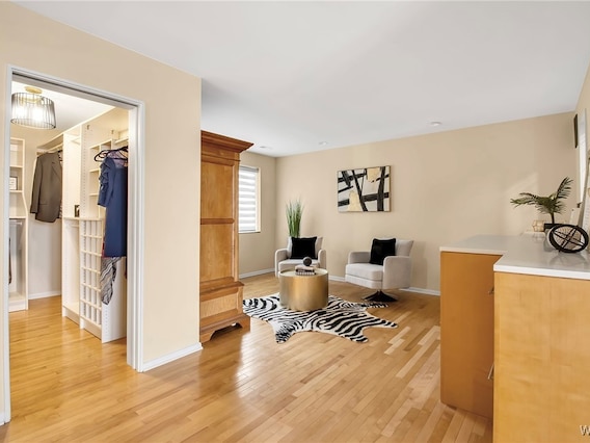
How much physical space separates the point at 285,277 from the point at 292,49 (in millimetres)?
2589

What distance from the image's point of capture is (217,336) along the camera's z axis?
3.20 meters

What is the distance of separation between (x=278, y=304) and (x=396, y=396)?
2.34m

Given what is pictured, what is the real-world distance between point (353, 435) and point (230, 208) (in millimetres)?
2337

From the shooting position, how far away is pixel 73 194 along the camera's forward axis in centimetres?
385

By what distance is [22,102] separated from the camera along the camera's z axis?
311cm

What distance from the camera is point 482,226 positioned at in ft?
14.1

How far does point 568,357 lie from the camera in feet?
3.59

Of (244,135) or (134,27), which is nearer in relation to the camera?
(134,27)

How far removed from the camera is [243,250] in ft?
20.4

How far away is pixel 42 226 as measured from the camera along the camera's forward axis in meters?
4.79

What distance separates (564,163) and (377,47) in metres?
3.06

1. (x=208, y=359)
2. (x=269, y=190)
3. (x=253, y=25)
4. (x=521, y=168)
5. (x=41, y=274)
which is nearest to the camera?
(x=253, y=25)

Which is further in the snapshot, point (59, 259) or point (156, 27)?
point (59, 259)

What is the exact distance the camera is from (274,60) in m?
2.57

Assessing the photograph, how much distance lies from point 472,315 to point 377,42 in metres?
1.97

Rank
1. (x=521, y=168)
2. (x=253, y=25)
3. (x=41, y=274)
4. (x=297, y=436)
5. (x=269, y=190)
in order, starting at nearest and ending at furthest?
1. (x=297, y=436)
2. (x=253, y=25)
3. (x=521, y=168)
4. (x=41, y=274)
5. (x=269, y=190)

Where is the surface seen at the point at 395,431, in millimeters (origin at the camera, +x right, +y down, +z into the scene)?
(563, 1170, 1743)

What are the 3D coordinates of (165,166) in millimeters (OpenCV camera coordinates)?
(-1059, -449, 2657)

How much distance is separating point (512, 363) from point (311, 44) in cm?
228

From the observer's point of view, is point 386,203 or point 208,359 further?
point 386,203

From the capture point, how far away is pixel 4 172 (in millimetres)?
1921

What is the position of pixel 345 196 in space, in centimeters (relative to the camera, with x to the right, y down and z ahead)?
(92, -46, 570)
